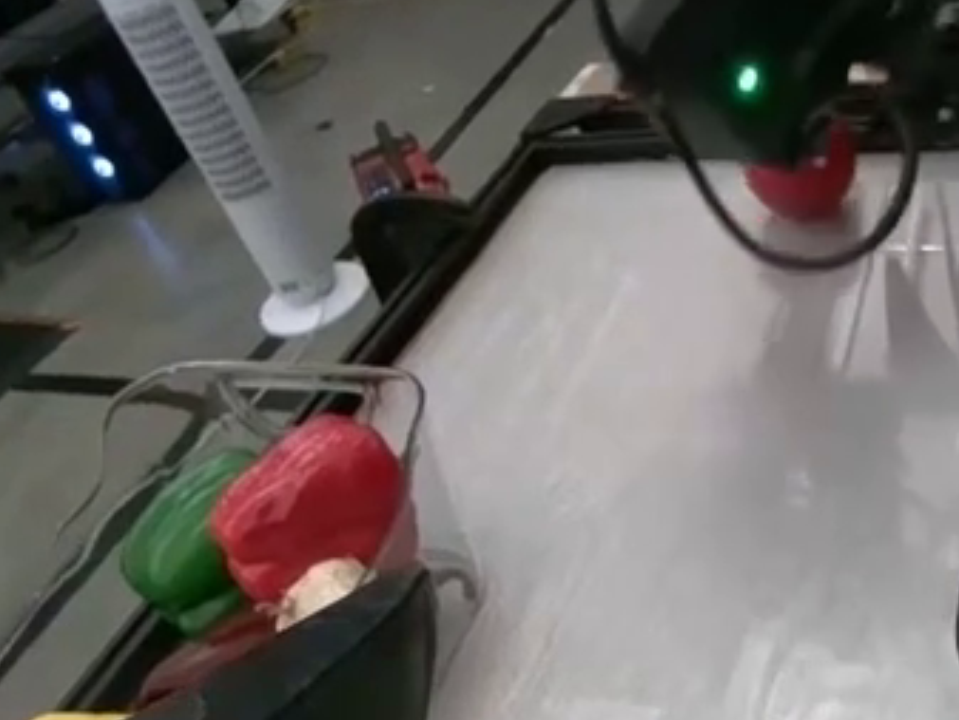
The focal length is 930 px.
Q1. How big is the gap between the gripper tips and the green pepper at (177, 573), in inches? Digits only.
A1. 13.5

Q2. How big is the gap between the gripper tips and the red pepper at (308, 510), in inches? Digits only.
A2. 11.1

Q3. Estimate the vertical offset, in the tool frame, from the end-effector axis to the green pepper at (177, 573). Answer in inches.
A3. 5.0 down

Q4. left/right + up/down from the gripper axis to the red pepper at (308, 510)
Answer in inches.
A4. 5.1 left and 3.5 down

